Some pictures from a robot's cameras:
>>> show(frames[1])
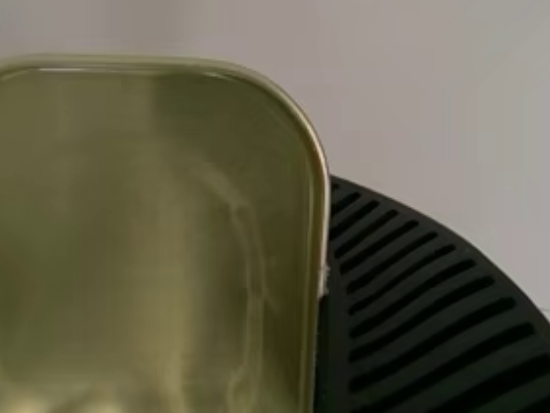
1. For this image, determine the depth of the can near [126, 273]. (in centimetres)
10.6
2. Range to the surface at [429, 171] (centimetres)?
25.9
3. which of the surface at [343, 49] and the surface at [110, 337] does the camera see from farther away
surface at [343, 49]
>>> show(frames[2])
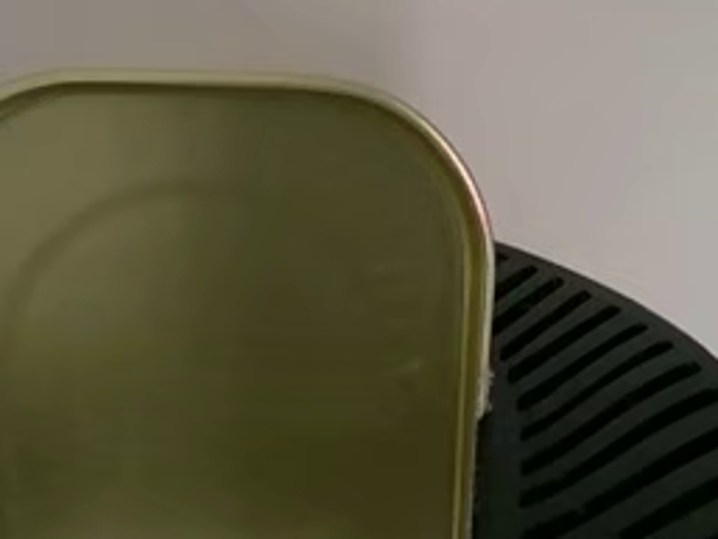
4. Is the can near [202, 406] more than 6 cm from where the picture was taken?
Yep
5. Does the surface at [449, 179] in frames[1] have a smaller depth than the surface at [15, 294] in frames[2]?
Nope
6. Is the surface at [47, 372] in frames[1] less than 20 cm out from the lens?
Yep
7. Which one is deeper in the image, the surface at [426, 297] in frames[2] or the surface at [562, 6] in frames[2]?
surface at [562, 6] in frames[2]
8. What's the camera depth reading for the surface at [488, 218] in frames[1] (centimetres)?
26.5
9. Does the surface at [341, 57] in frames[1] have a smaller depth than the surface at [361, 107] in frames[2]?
Nope
